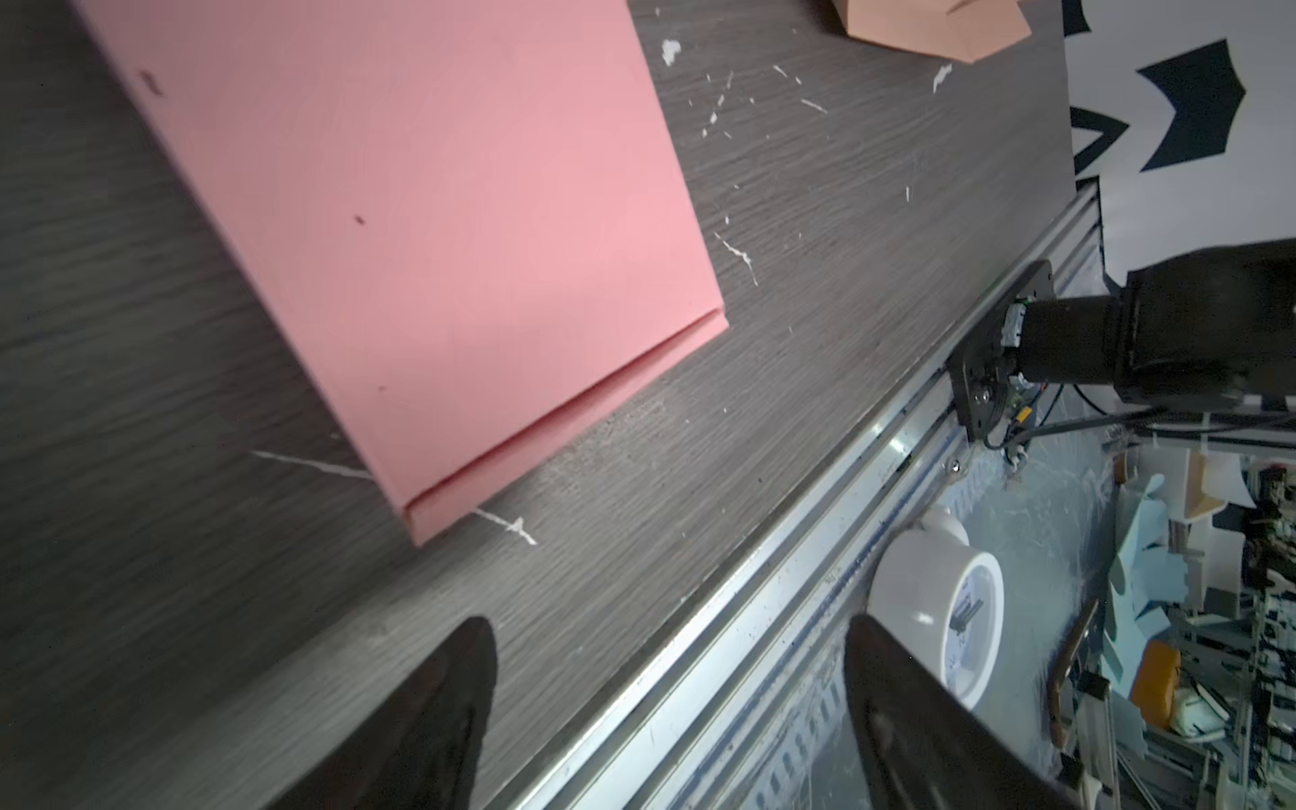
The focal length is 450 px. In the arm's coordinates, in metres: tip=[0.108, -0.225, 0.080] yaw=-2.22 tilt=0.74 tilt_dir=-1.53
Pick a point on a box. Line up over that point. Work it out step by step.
Box: pixel (434, 231)
Spot straight below the gripper: (533, 543)
Gap right in the picture ≈ -0.037 m
Gap up in the picture ≈ 0.081 m
Picture right, in the arm's axes = (cos(yaw), sin(yaw)) = (cos(-2.22), sin(-2.22)) = (-0.605, -0.797)
Picture up, in the arm's axes = (-sin(yaw), cos(yaw)) = (0.797, -0.605)
Move = gap right × picture right + gap up × picture up = -0.037 × (-0.605, -0.797) + 0.081 × (0.797, -0.605) = (0.087, -0.020) m
New position = tip + move = (0.108, -0.225) + (0.087, -0.020) = (0.195, -0.245) m
Length of the move = √(0.087² + (-0.020)²) = 0.089 m
Lined up before the move (within 0.02 m)? 0.089 ≥ 0.02, so no
